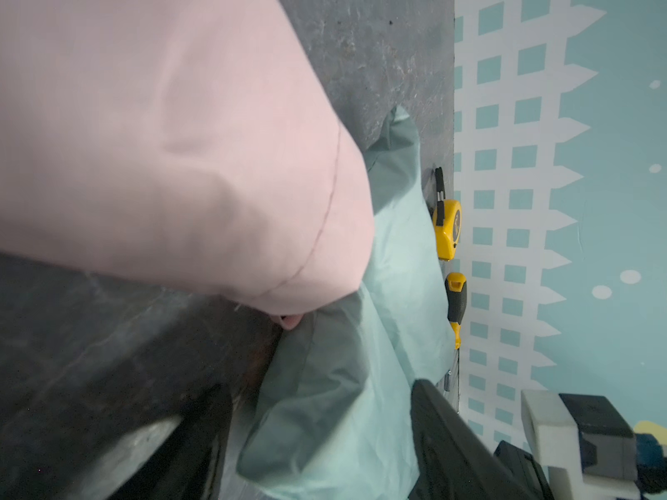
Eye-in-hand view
Based on the image, should the gripper go right or left to steer clear of the screwdriver at (x=456, y=280)? Format: JSON -> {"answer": "left"}
Please indicate whether the robot's gripper is to the left or right of the pink sleeve at (x=134, y=141) in the image. Format: JSON -> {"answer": "right"}
What is the depth of the pink sleeve at (x=134, y=141) relative to the screwdriver at (x=456, y=280), as seen from the camera: farther or closer? Format: JSON -> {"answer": "closer"}
Should the gripper move down or up in the image if it needs to back off from the pink sleeve at (x=134, y=141)? Format: JSON -> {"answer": "down"}
The screwdriver at (x=456, y=280) stays where it is. Does the pink sleeve at (x=134, y=141) need to move up or down in the image to get there? Format: JSON -> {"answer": "down"}
